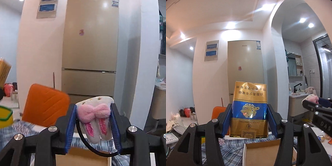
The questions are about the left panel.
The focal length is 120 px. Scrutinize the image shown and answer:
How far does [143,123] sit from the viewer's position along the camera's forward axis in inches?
49.32

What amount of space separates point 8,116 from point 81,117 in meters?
0.51

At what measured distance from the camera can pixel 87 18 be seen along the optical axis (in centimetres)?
98.2

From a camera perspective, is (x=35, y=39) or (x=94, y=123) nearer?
(x=94, y=123)

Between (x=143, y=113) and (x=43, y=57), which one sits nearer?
(x=143, y=113)

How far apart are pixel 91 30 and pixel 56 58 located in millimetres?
764

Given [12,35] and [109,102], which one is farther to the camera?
[12,35]

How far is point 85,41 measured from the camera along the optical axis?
1034 mm

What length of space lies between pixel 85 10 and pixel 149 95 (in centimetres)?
112.4

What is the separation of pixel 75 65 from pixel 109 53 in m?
0.34

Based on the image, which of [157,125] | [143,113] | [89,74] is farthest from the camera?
[157,125]

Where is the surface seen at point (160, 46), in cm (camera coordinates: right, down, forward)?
(115.1, -53.8, 140.2)

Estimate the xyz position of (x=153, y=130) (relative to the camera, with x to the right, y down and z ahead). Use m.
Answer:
(1.153, 0.814, 1.586)

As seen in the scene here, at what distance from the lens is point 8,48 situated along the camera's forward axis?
2715 mm

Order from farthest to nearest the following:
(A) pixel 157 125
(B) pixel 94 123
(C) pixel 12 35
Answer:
1. (C) pixel 12 35
2. (A) pixel 157 125
3. (B) pixel 94 123

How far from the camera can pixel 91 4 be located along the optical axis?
37.15 inches

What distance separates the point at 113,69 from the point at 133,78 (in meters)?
0.34

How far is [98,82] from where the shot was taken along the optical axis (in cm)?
110.5

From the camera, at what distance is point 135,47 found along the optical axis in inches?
47.83

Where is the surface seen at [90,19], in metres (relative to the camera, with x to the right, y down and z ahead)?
(0.064, -0.588, 0.983)

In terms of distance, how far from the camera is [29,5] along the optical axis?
144.6 centimetres

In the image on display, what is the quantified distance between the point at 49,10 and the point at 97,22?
942 mm

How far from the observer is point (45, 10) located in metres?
1.45
